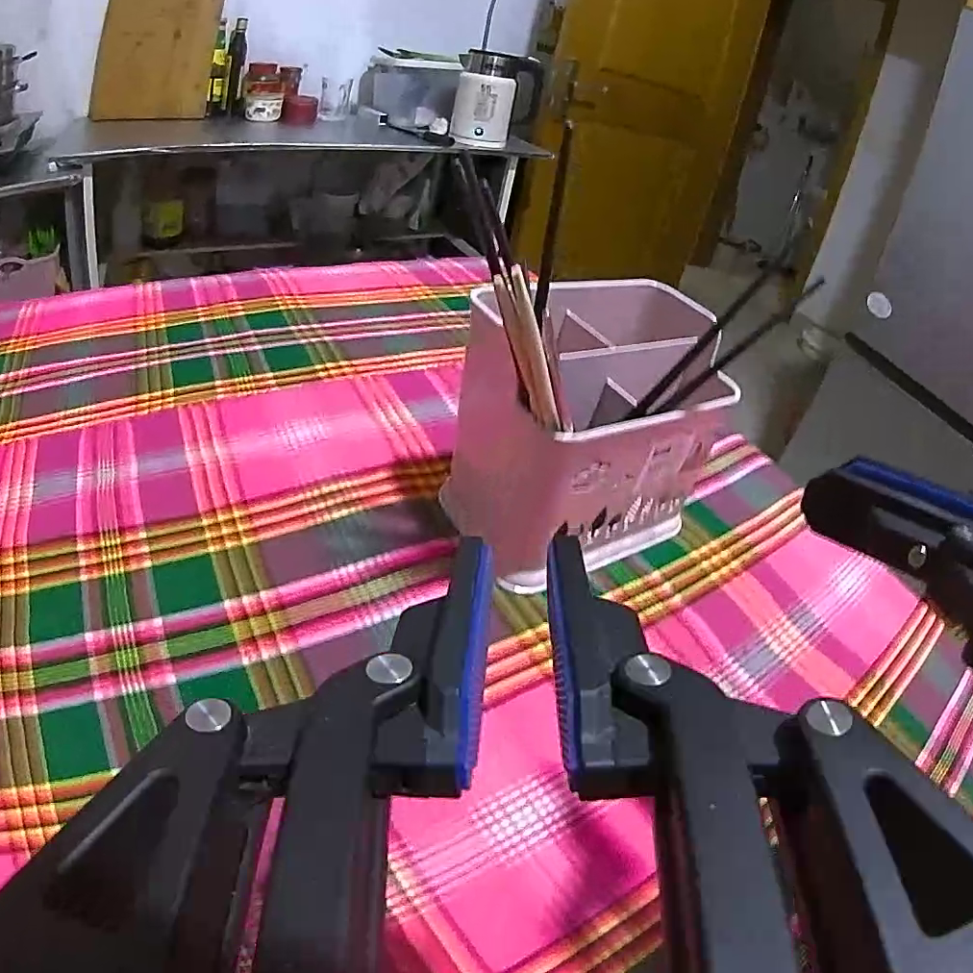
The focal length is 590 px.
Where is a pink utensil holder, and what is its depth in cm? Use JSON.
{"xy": [614, 486], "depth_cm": 31.4}
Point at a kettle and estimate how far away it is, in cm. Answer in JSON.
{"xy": [496, 87], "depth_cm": 124.1}
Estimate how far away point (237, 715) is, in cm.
6.6
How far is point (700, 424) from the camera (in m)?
0.33
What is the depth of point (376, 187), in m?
1.55
